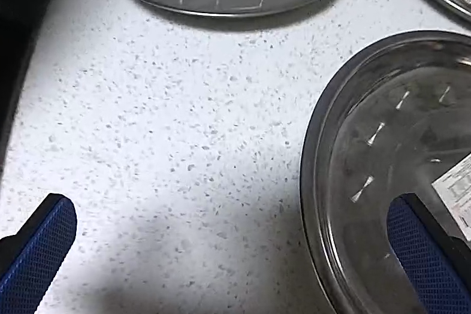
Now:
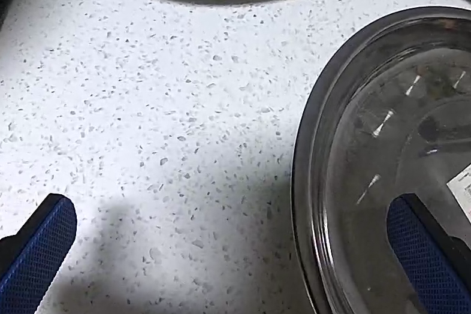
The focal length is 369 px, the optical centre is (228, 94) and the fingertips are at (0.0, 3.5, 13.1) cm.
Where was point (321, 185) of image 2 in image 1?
[324, 186]
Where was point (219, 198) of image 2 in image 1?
[239, 197]
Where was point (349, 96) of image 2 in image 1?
[347, 110]
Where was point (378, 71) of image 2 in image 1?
[372, 88]
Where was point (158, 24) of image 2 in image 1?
[180, 49]
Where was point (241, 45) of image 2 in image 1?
[254, 67]
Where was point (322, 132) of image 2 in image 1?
[324, 141]
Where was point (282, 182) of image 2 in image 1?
[291, 184]
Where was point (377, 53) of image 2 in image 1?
[372, 72]
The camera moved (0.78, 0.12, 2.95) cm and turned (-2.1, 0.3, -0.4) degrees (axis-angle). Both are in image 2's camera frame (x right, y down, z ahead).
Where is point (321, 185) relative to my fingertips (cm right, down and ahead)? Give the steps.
Match in image 1: (324, 186)
Lens distortion: small
Corrected for the turn = (324, 186) rotated by (2.1, -0.3, 0.4) degrees = (321, 172)
Shift in y = 172 − 185 = -13 px
Pixels from centre = 172 − 94 = 78 px
Depth = (focal length × move down − pixels from centre × move ahead) ÷ shift = (369 × 0.12 − 78 × 2.95) ÷ (-13) = (44.28 − 230.1) ÷ (-13) = -185.82 ÷ (-13) = 14.3 cm
Right of the camera ≈ 3.8 cm
Down from the camera ≈ 3.7 cm
Offset = (right, down, depth) − fingertips = (3.8, 3.7, 14.3) − (0.0, 3.5, 13.1) = (3.8, 0.2, 1.2) cm
Between the fingers? maybe
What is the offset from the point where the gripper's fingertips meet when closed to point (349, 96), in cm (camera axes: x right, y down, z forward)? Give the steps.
Match in image 1: (347, 110)
Lens distortion: small
Corrected for the turn = (347, 110) rotated by (2.1, -0.3, 0.4) degrees = (345, 97)
Shift in x = 345 − 349 = -4 px, too small to triangulate
Depth by eye ≈ 16.0 cm
Right of the camera ≈ 5.5 cm
Down from the camera ≈ 0.1 cm
Offset = (right, down, depth) − fingertips = (5.5, 0.1, 16.0) − (0.0, 3.5, 13.1) = (5.5, -3.4, 2.9) cm
Between the fingers? no
